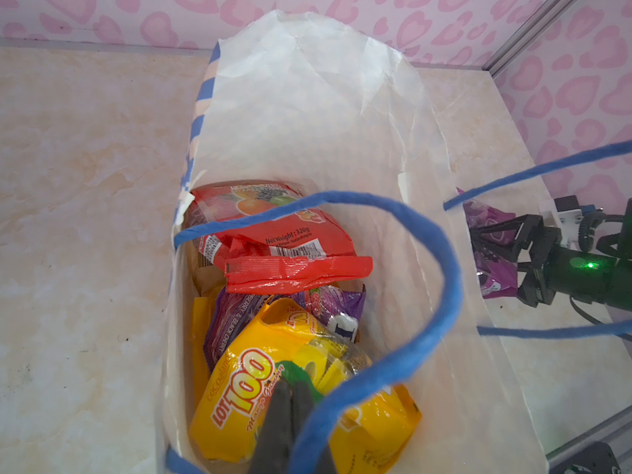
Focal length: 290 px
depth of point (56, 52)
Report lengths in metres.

approximately 0.401 m

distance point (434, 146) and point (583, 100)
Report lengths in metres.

approximately 0.675 m

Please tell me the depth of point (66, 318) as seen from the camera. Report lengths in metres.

approximately 0.313 m

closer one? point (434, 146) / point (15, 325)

point (434, 146)

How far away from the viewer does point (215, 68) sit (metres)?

approximately 0.173 m

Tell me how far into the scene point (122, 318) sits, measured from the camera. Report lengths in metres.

approximately 0.333 m

